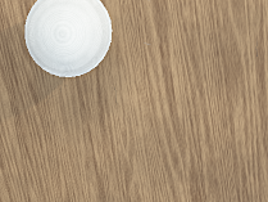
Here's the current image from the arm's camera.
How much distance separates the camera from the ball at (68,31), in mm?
335

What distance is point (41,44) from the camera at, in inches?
13.4

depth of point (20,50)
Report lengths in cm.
40.2

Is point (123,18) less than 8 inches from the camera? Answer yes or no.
No

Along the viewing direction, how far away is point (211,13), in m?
0.402

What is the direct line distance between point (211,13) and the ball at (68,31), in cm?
12.6

